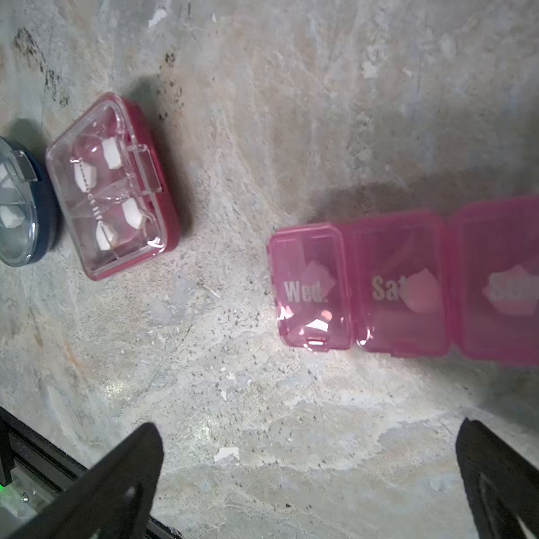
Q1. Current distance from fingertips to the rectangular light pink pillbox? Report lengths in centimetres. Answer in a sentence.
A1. That's about 6.0 cm.

